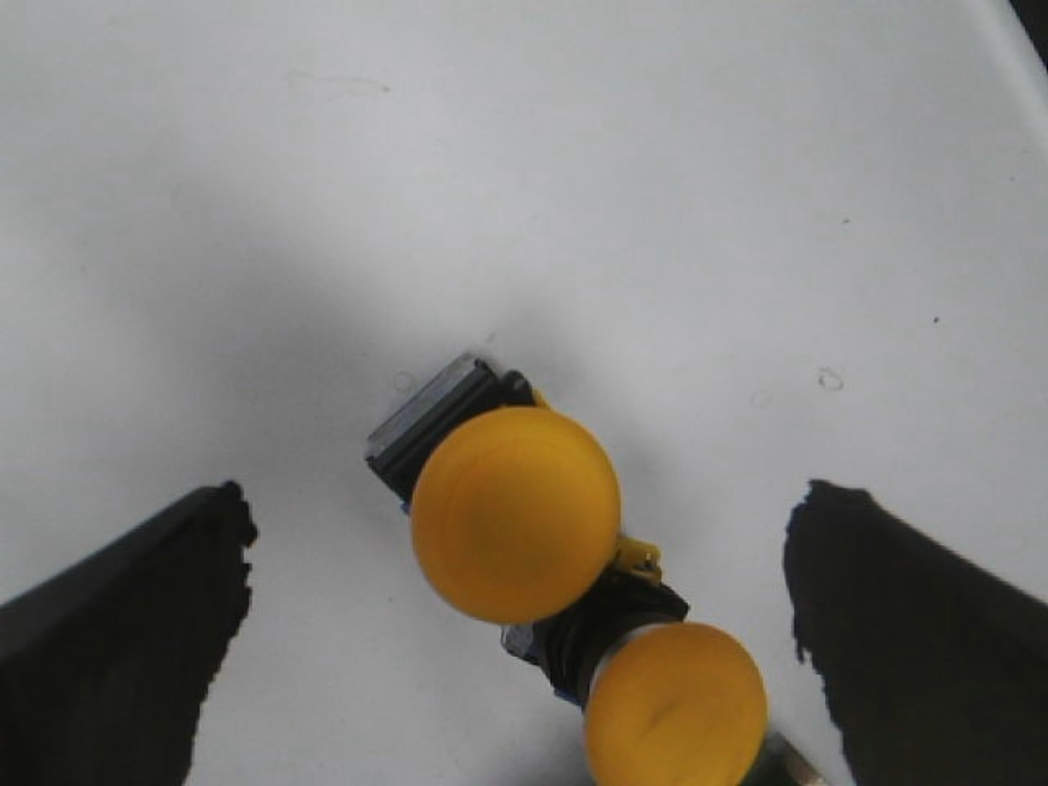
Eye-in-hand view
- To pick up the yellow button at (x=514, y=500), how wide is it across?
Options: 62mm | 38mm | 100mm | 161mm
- 38mm
